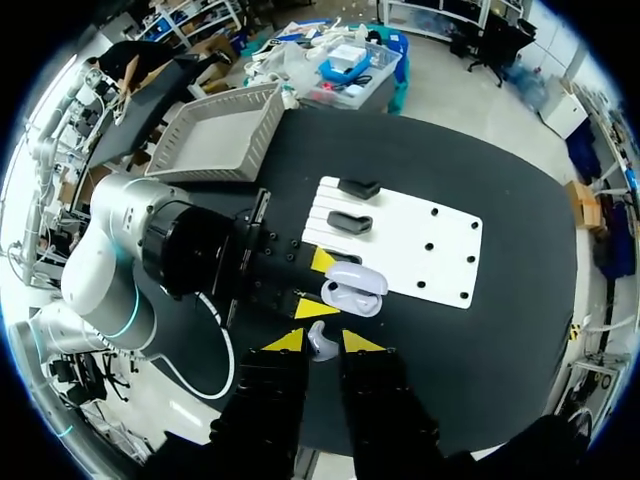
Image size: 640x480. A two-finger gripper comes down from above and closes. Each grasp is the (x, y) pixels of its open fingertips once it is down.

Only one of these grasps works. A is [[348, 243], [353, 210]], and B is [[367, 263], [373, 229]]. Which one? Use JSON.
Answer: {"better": "A", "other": "finger_hits_object"}

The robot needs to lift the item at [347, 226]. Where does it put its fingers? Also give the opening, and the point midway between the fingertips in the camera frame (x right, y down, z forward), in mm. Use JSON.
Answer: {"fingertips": [[345, 241], [353, 212]], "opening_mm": 49, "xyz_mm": [39, -38, 325]}

